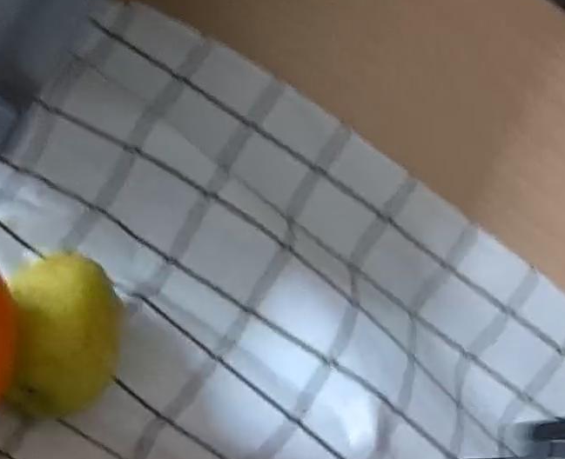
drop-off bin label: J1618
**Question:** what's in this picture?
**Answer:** a yellow-green fruit and part of something orange sit on a white cloth with dark grid lines, laid over a tan surface.

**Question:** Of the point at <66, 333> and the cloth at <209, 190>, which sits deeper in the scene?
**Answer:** cloth

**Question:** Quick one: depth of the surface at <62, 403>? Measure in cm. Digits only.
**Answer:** 24.2

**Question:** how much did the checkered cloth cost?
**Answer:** i can't tell the cloth's price from a photo.

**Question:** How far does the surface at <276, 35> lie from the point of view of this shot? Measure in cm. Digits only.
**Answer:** 36.4

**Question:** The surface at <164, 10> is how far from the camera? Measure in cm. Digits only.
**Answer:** 36.2

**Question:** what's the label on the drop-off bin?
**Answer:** J1618

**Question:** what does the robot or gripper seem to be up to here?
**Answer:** probably handling fruit on a cloth

